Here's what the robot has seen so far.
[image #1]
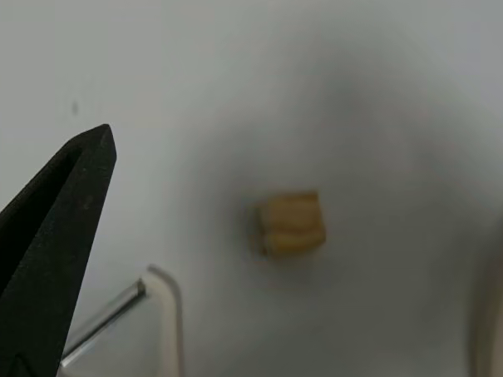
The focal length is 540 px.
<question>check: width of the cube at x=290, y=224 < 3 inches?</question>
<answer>Yes.</answer>
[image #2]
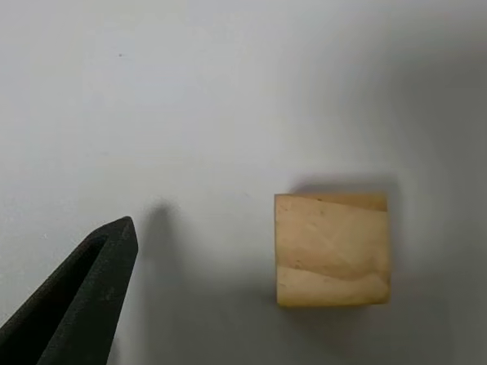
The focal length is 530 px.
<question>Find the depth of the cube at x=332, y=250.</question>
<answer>~4.9 inches.</answer>
